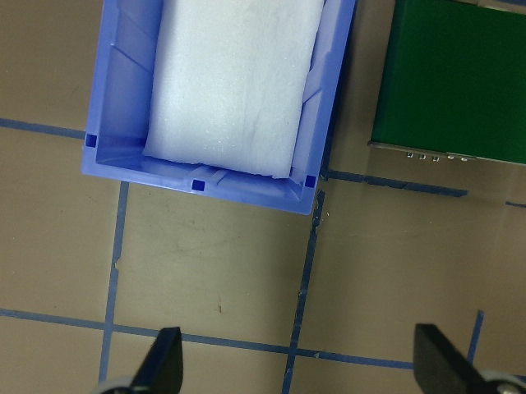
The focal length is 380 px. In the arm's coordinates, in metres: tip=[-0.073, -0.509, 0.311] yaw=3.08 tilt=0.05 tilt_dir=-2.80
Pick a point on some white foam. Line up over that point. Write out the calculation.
White foam: at (233, 61)
Where the gripper would land: (266, 220)
Gap right in the picture ~ -0.034 m
Gap up in the picture ~ 0.184 m
Picture right, in the arm's axes = (cos(yaw), sin(yaw)) = (cos(3.08), sin(3.08)) = (-0.998, 0.062)
Picture up, in the arm's axes = (-sin(yaw), cos(yaw)) = (-0.062, -0.998)
Move = gap right * picture right + gap up * picture up = -0.034 * (-0.998, 0.062) + 0.184 * (-0.062, -0.998) = (0.023, -0.186) m
Goal = tip + move = (-0.073, -0.509) + (0.023, -0.186) = (-0.050, -0.695) m
Distance to move = sqrt(0.023**2 + (-0.186)**2) = 0.187 m
Already lined up (within 0.02 m)? 0.187 >= 0.02, so no
